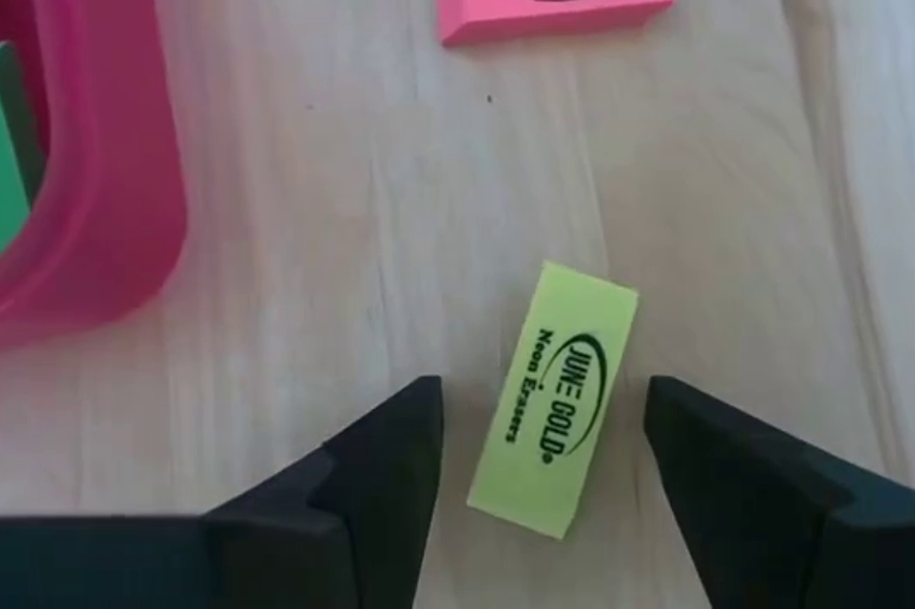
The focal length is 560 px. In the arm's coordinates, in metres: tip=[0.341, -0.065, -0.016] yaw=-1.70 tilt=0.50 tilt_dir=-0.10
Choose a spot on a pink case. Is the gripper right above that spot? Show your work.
Pink case: at (86, 264)
Spot straight below the gripper: (550, 402)
Offset right in the picture ≈ -0.073 m
Offset up in the picture ≈ 0.022 m
Picture right, in the arm's axes = (cos(yaw), sin(yaw)) = (cos(-1.70), sin(-1.70)) = (-0.129, -0.992)
Picture up, in the arm's axes = (-sin(yaw), cos(yaw)) = (0.992, -0.129)
Move = offset right × picture right + offset up × picture up = -0.073 × (-0.129, -0.992) + 0.022 × (0.992, -0.129) = (0.031, 0.070) m
Goal = tip + move = (0.341, -0.065) + (0.031, 0.070) = (0.372, 0.005) m
Distance to move = √(0.031² + 0.070²) = 0.077 m
Lined up (within 0.02 m)? 0.077 ≥ 0.02, so no
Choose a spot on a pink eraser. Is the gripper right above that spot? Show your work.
Pink eraser: at (484, 19)
Spot straight below the gripper: (550, 402)
Offset right in the picture ≈ -0.011 m
Offset up in the picture ≈ 0.072 m
Picture right, in the arm's axes = (cos(yaw), sin(yaw)) = (cos(-1.70), sin(-1.70)) = (-0.129, -0.992)
Picture up, in the arm's axes = (-sin(yaw), cos(yaw)) = (0.992, -0.129)
Move = offset right × picture right + offset up × picture up = -0.011 × (-0.129, -0.992) + 0.072 × (0.992, -0.129) = (0.073, 0.002) m
Goal = tip + move = (0.341, -0.065) + (0.073, 0.002) = (0.414, -0.063) m
Distance to move = √(0.073² + 0.002²) = 0.073 m
Lined up (within 0.02 m)? 0.073 ≥ 0.02, so no
